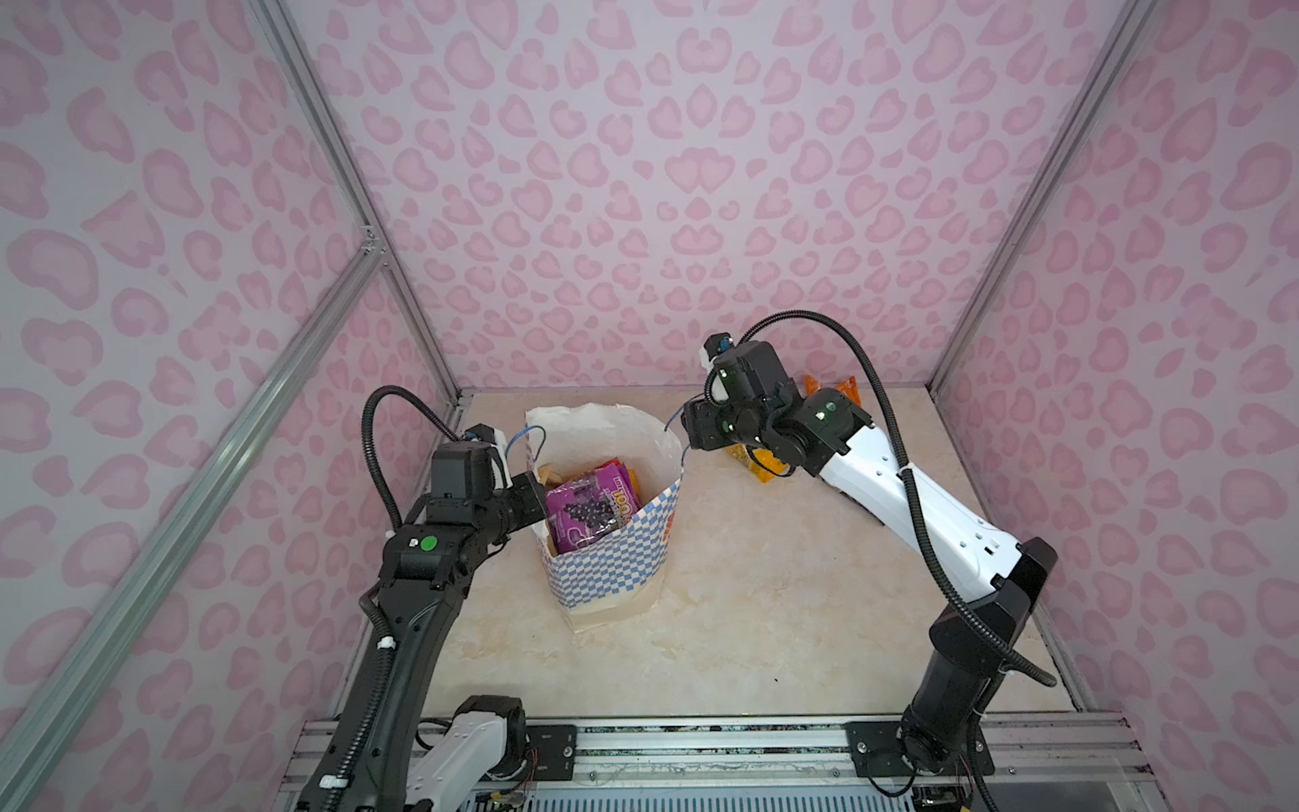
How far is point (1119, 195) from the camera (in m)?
0.766
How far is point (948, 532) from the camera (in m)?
0.461
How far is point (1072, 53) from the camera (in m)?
0.758
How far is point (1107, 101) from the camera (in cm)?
76.9
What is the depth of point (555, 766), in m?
0.735
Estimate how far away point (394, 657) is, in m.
0.427
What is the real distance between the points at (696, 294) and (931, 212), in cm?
46.4
